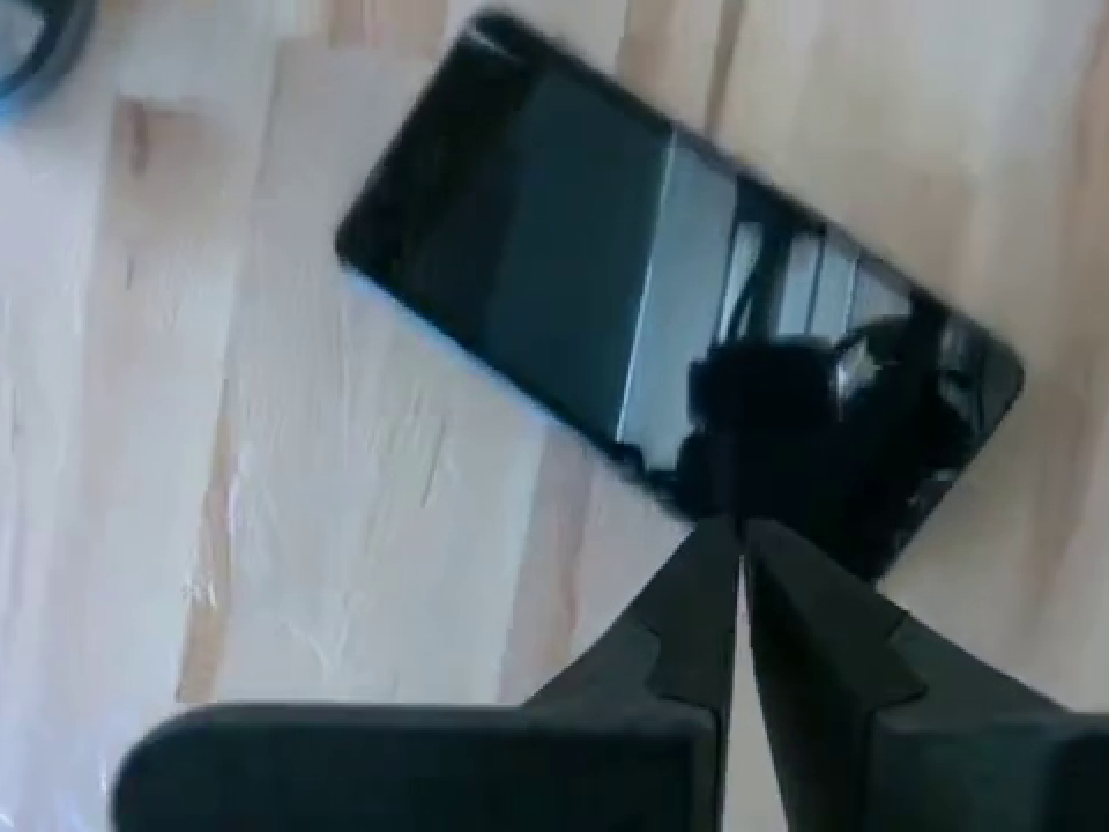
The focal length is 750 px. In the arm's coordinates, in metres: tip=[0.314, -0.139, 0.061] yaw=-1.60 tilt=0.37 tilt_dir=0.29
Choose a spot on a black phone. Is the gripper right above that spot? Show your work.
Black phone: at (661, 303)
Going straight down, the gripper lands at: (744, 504)
Error right in the image: about -0.019 m
Error up in the image: about 0.047 m
Image right, in the arm's axes = (cos(yaw), sin(yaw)) = (cos(-1.60), sin(-1.60)) = (-0.029, -1.000)
Image up, in the arm's axes = (-sin(yaw), cos(yaw)) = (1.000, -0.029)
Move = error right * image right + error up * image up = -0.019 * (-0.029, -1.000) + 0.047 * (1.000, -0.029) = (0.048, 0.018) m
Goal = tip + move = (0.314, -0.139) + (0.048, 0.018) = (0.362, -0.121) m
Distance to move = sqrt(0.048^2 + 0.018^2) = 0.051 m
Lined up (within 0.02 m)? 0.051 >= 0.02, so no
